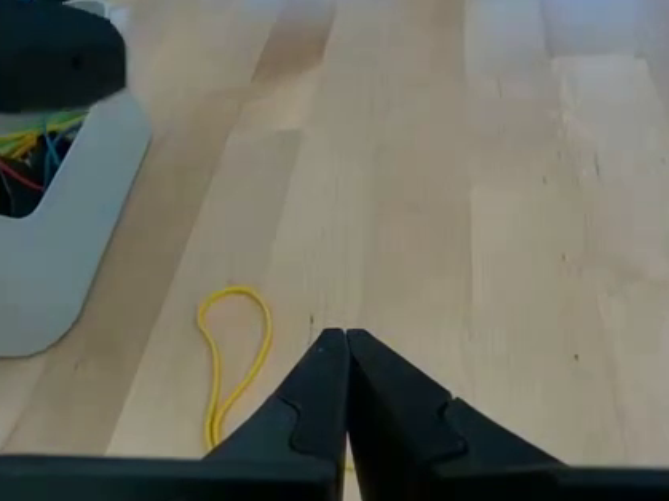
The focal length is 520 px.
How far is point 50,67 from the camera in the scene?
155 mm

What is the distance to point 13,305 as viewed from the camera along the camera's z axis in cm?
20.2

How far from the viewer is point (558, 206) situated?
0.247m

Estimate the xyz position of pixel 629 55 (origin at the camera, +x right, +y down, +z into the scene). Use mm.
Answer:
(167, -112, 315)

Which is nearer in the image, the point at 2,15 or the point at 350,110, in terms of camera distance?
the point at 2,15

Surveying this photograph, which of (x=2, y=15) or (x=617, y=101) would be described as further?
(x=617, y=101)

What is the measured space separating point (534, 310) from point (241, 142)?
0.619 feet

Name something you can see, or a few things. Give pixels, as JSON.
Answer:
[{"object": "yellow band", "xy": [237, 355]}]

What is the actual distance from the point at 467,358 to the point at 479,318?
1.9 cm

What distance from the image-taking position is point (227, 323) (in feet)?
0.741

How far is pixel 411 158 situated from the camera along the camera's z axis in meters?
0.282

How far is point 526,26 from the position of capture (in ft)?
1.148

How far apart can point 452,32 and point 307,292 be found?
0.740 ft

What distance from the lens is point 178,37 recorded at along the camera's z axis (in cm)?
41.4

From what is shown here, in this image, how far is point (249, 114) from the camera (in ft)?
1.083

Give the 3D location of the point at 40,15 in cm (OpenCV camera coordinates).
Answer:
(-9.1, -7.3, 15.3)

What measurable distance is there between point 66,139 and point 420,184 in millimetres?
191

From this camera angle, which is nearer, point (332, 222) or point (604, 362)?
point (604, 362)
